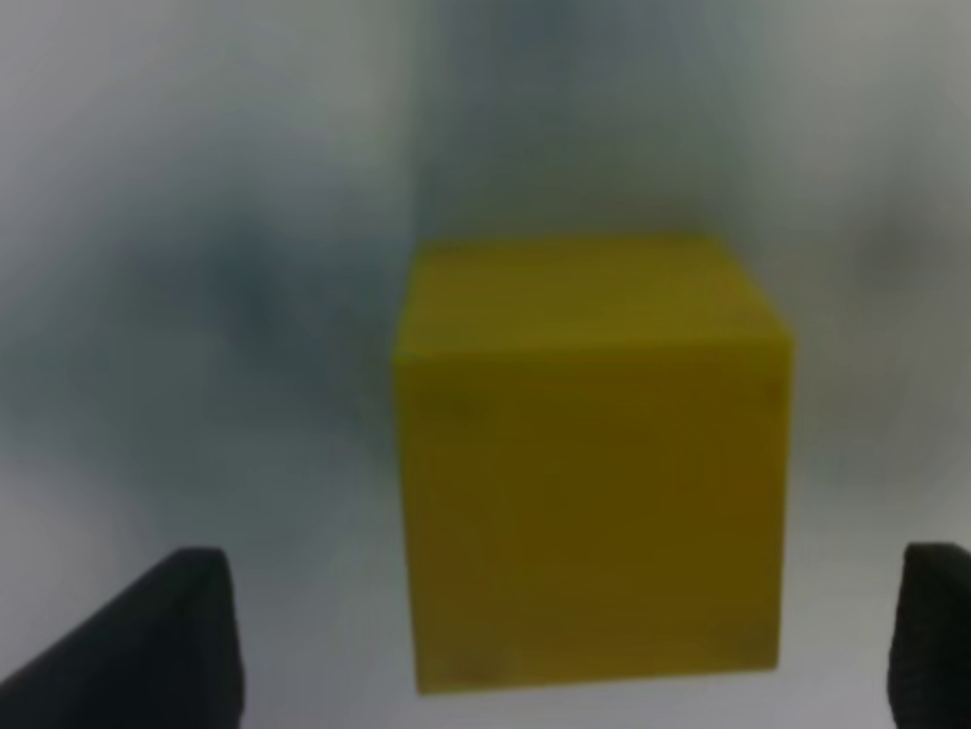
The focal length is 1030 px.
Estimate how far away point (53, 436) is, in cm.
15.8
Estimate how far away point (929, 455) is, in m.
0.17
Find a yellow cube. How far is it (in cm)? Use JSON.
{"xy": [597, 384], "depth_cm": 11.3}
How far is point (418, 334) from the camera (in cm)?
11.7
